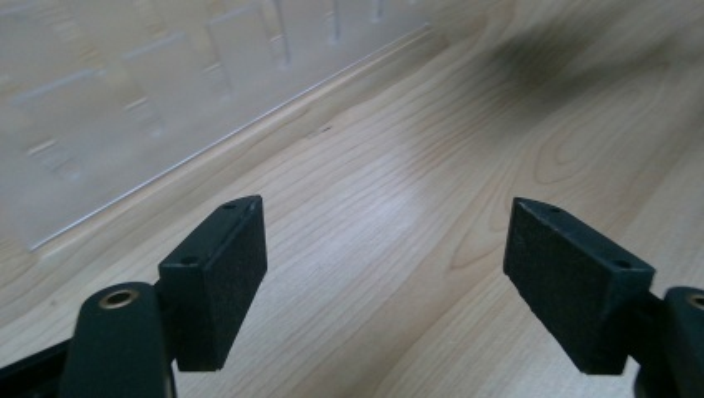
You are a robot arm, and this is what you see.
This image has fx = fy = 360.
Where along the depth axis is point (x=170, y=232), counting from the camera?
Approximately 173 mm
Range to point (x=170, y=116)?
Approximately 173 mm
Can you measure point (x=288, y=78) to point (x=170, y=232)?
Approximately 109 mm
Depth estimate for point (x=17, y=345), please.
Approximately 143 mm
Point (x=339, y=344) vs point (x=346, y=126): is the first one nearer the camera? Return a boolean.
True
